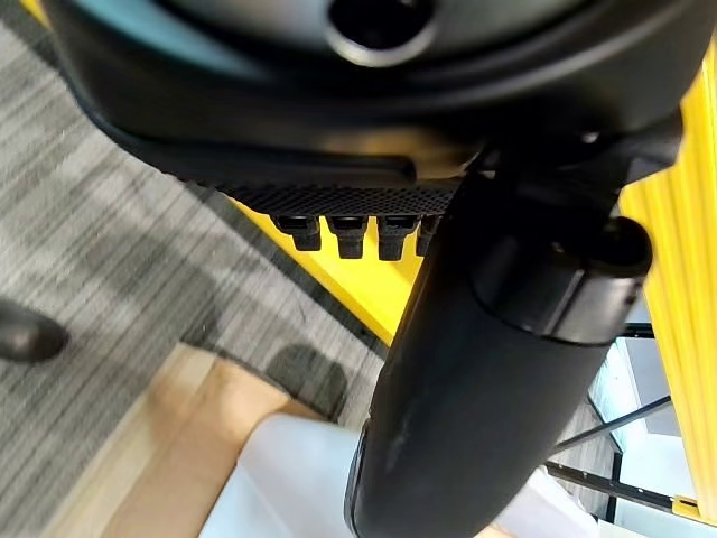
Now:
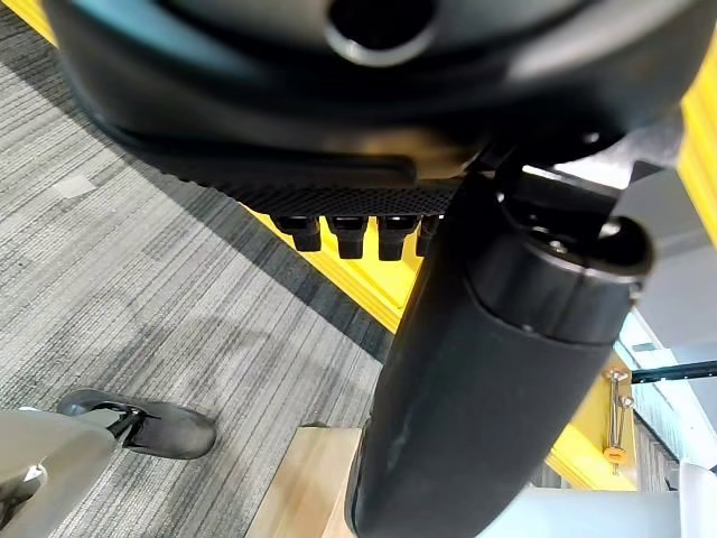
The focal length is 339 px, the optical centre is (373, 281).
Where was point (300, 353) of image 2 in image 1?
[189, 260]
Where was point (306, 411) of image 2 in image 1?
[191, 327]
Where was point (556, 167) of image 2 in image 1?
moved
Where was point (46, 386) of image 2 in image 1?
out of view
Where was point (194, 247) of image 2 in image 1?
[39, 107]
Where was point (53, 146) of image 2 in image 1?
out of view
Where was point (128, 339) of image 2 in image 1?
out of view
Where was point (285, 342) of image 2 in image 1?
[168, 245]
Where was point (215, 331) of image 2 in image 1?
[66, 220]
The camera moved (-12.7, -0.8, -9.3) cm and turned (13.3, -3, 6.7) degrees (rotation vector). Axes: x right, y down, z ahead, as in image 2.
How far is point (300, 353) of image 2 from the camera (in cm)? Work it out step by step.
Match in image 1: (189, 260)
Lens distortion: small
Without the rotation = (189, 260) rotated by (-13.3, 3, -6.7) degrees = (211, 359)
Shift in x = 211 − 300 = -89 px
Pixels from centre = 211 − 373 = -162 px
Depth = (focal length × move right − pixels from centre × move ahead) ÷ shift = (339 × (-12.7) − (-162) × (-9.3)) ÷ (-89) = (-4305.3 − 1506.6) ÷ (-89) = -5811.9 ÷ (-89) = 65.3 cm
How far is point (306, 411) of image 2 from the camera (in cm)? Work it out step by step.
Match in image 1: (191, 327)
Lens distortion: small
Without the rotation = (191, 327) rotated by (-13.3, 3, -6.7) degrees = (213, 430)
Shift in x = 213 − 306 = -93 px
Pixels from centre = 213 − 373 = -160 px
Depth = (focal length × move right − pixels from centre × move ahead) ÷ shift = (339 × (-12.7) − (-160) × (-9.3)) ÷ (-93) = (-4305.3 − 1488) ÷ (-93) = -5793.3 ÷ (-93) = 62.3 cm
